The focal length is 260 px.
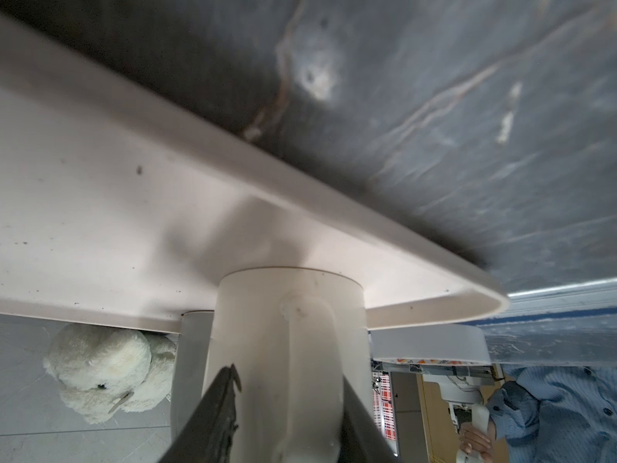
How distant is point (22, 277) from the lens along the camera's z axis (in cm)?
14.0

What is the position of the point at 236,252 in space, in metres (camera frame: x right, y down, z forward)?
(-0.030, 0.008, 0.103)

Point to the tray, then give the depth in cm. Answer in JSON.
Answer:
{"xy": [86, 168], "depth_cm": 5.8}

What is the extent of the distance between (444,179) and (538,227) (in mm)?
44

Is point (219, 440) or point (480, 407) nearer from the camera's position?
point (219, 440)

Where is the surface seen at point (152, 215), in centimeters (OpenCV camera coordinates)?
(-5.0, -0.5, 7.7)

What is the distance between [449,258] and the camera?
85 mm

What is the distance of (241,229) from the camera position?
0.085m

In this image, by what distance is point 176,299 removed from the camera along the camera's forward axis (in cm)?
18.2

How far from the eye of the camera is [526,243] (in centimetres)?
10.0

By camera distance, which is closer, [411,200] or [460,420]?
[411,200]

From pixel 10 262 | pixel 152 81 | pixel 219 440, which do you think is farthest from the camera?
pixel 10 262

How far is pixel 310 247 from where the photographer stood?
96 mm

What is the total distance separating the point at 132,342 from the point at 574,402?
964 millimetres

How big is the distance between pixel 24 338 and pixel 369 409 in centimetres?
72.2

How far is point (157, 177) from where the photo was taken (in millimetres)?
61

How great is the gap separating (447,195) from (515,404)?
3.204 feet

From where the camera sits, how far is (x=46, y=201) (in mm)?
70
